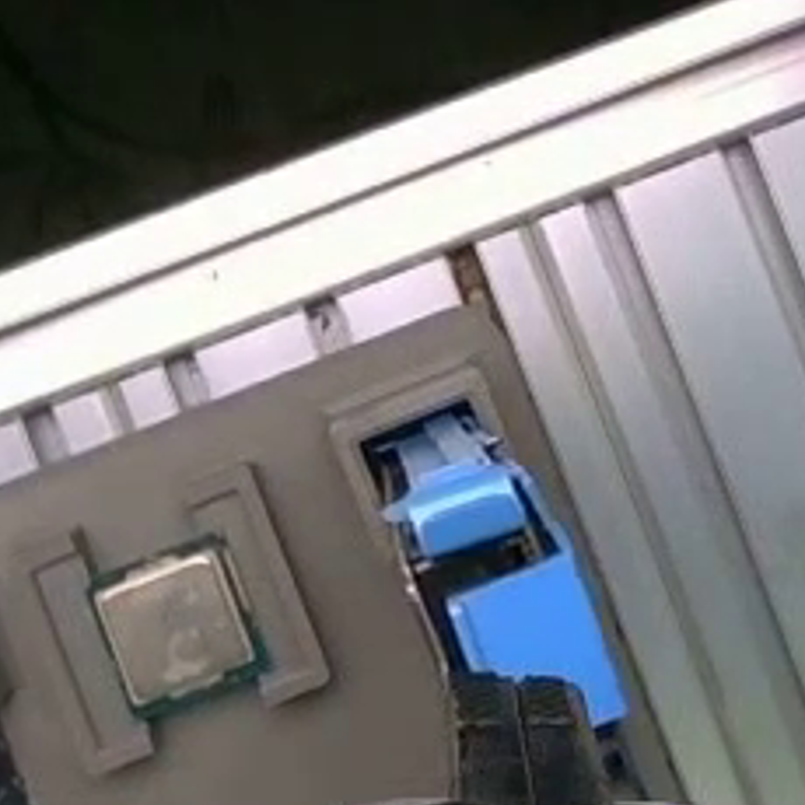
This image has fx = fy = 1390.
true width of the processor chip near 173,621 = 33 mm
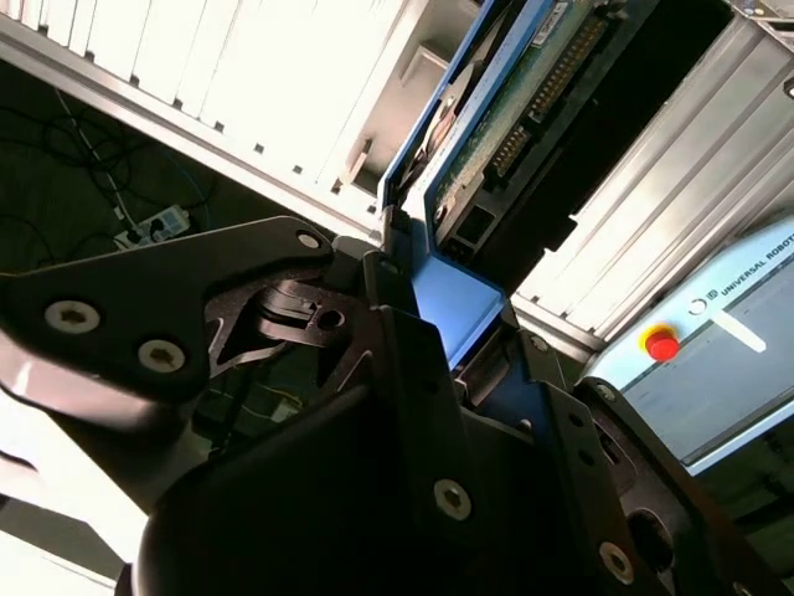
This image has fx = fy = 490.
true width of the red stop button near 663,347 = 29 mm
